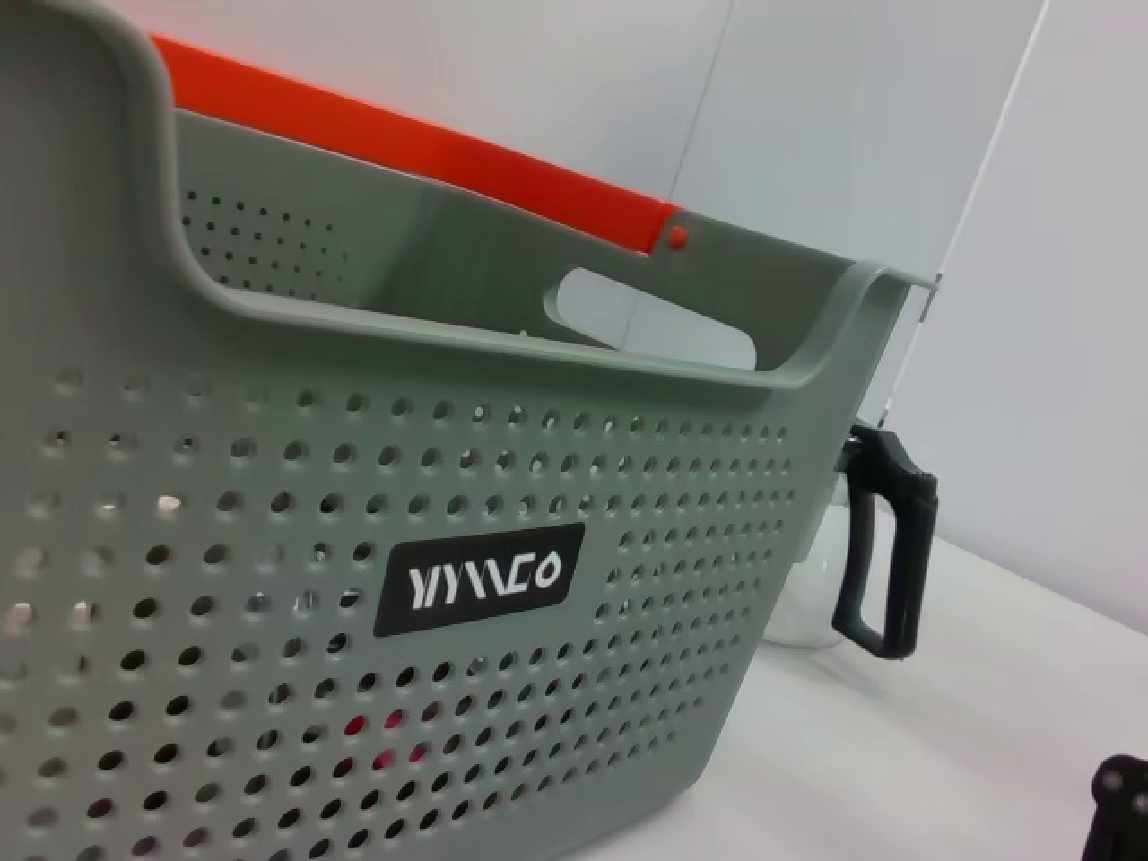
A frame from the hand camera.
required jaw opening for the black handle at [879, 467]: 39 millimeters.
